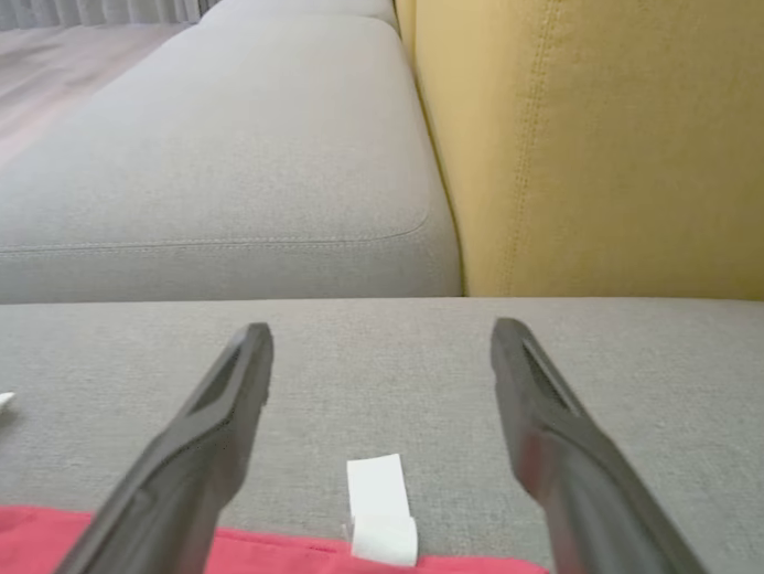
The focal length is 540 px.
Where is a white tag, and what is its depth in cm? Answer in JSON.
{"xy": [382, 521], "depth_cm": 22.6}
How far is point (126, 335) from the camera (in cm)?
35.6
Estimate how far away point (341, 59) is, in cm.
97.5
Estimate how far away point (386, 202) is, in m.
0.56
